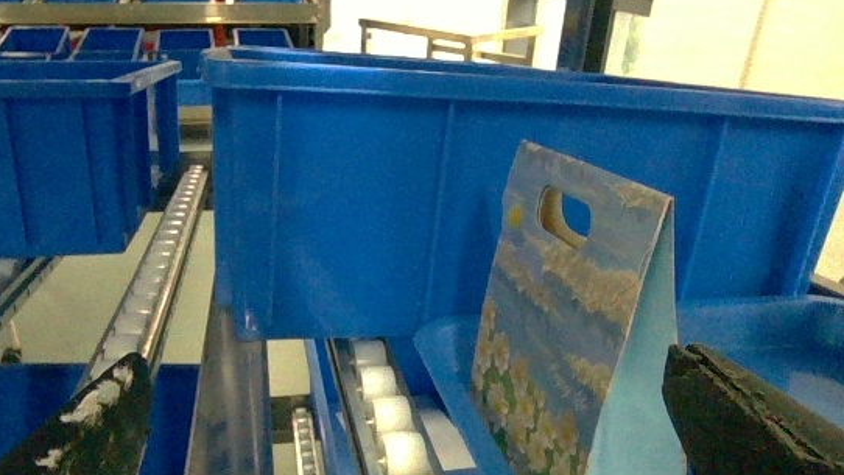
Along the line the hand is pointing, how far ahead of the fingertips does the roller conveyor lie? 14.0 centimeters
